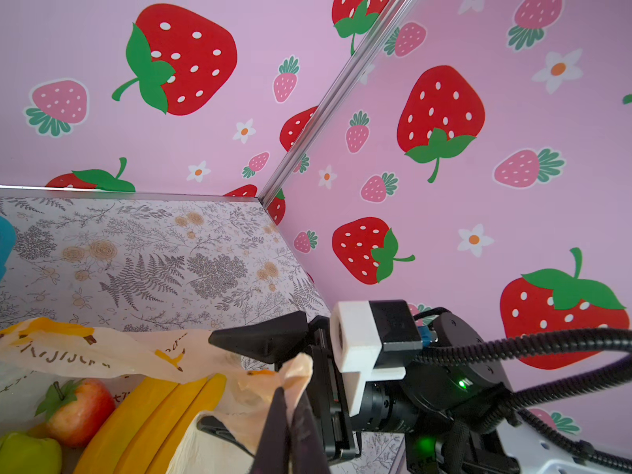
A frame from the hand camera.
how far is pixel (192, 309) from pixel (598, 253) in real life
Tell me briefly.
My estimate is 71.8 centimetres.
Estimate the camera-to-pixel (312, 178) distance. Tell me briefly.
I'd estimate 81.1 centimetres.
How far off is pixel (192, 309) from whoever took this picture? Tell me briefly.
I'd estimate 46.5 centimetres.
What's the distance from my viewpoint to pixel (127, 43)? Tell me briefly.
It's roughly 37.9 centimetres from the lens.
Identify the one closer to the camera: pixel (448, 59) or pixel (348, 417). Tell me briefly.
Pixel (348, 417) is nearer.
